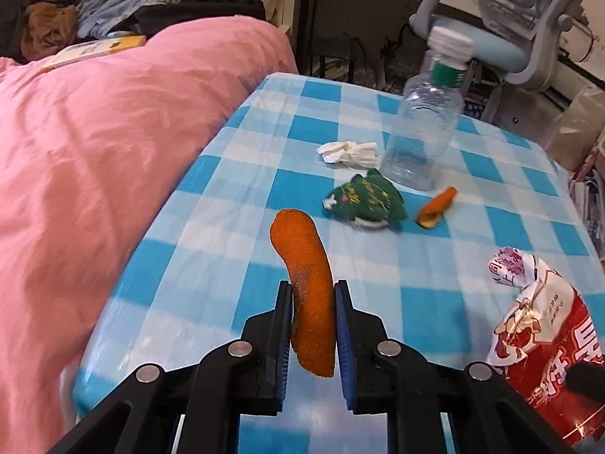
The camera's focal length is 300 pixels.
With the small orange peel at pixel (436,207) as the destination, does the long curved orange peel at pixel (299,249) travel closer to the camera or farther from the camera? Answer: Farther
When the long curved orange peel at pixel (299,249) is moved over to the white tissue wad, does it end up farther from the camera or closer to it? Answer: Farther
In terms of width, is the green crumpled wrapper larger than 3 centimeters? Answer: Yes
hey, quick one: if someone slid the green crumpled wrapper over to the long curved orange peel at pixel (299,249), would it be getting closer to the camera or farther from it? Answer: Closer
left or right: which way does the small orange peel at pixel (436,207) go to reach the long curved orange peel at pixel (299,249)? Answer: Left
